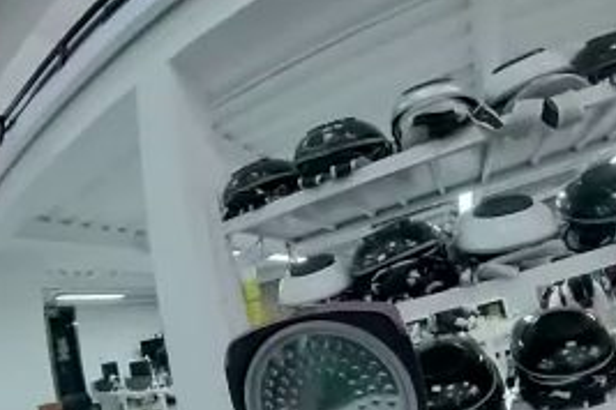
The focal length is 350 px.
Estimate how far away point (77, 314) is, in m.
5.870
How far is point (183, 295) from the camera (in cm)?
122.2
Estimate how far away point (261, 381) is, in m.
0.473
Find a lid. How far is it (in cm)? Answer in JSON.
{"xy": [328, 369], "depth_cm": 44.5}
